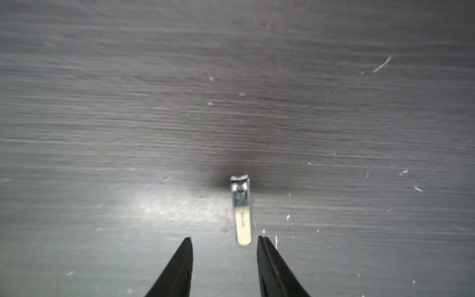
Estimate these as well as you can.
gripper axis vs the small clipper located at 240,182: inside 34 mm? -> Yes
If we only count the gripper's forward direction, how far is the small clipper located at 240,182 from the fingertips? -> 35 mm
